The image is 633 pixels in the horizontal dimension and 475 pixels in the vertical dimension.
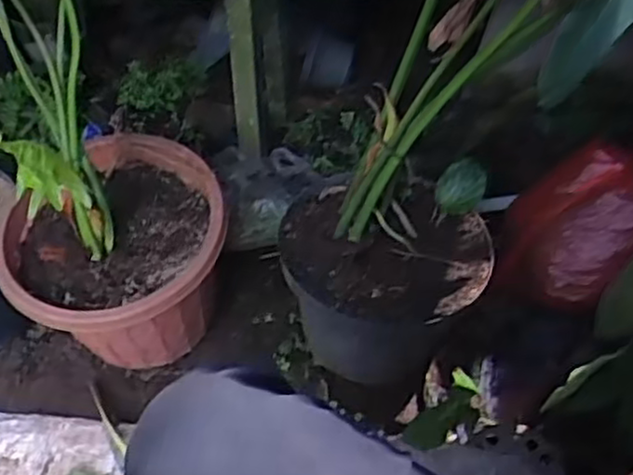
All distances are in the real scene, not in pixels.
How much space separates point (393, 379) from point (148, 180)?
44.1 centimetres

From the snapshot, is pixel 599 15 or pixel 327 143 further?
pixel 327 143

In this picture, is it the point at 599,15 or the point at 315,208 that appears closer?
the point at 599,15

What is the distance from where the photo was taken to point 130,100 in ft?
4.697

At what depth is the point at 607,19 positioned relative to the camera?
478 millimetres

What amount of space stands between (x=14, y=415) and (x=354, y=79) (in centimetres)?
87.9

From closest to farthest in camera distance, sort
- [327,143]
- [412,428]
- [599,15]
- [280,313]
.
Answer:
[599,15]
[412,428]
[280,313]
[327,143]

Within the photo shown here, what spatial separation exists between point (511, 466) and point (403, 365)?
0.926 feet

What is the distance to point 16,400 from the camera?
38.97 inches

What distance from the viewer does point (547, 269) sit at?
1054 millimetres

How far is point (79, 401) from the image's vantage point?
100.1 cm

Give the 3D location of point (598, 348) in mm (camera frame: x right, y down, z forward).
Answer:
(344, 136, 911)

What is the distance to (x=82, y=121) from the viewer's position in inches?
48.83

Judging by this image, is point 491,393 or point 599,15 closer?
point 599,15

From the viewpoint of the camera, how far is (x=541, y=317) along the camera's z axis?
1.053 meters

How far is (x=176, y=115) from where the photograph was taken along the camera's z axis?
1.384 meters

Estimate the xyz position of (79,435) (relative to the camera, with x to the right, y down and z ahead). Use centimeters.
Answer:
(-31.4, 26.2, 95.7)

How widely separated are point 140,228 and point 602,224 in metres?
0.627

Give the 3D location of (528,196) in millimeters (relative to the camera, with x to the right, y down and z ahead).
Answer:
(316, -61, 1107)

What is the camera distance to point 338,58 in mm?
1457

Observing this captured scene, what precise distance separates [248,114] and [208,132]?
23.0 cm

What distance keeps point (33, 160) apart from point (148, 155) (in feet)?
0.960

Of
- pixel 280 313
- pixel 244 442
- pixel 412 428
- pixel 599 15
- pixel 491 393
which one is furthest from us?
pixel 280 313
